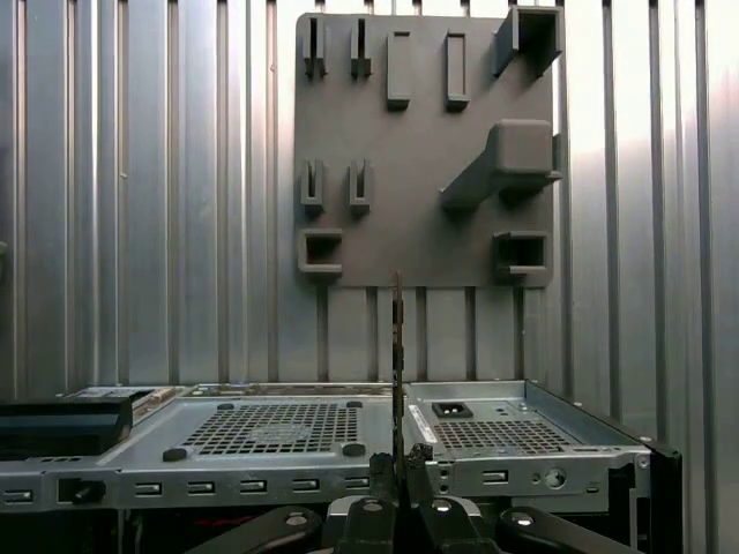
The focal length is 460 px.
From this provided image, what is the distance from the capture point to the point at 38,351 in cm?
35.8

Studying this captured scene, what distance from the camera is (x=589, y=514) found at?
0.661 feet

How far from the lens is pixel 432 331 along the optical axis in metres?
0.368

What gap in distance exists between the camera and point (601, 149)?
1.228ft

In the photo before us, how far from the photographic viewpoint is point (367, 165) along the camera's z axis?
34.2 cm

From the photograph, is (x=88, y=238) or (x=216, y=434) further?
(x=88, y=238)

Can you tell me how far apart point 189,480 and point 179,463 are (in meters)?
0.011

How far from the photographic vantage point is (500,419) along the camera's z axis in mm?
306

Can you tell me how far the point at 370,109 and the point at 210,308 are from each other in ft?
0.663

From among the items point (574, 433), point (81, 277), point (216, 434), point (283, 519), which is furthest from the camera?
point (81, 277)

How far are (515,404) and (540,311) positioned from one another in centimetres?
7.9

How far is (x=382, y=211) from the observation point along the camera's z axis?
1.185 ft

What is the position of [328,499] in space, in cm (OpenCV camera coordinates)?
(-1.7, 9.3, 19.5)

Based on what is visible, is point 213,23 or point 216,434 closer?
point 216,434

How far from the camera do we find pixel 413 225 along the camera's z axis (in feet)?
1.187

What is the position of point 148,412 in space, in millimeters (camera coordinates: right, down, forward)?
(-133, 79, 276)

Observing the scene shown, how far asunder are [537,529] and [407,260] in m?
0.270

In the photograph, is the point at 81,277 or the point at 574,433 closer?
the point at 574,433

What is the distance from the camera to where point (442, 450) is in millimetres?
210

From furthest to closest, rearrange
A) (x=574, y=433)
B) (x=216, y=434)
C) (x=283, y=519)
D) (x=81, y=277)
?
(x=81, y=277) > (x=574, y=433) > (x=216, y=434) > (x=283, y=519)

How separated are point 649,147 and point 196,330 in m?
0.399

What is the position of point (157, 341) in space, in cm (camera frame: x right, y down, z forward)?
(-16.7, 4.6, 36.1)

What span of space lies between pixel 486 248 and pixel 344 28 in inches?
8.19
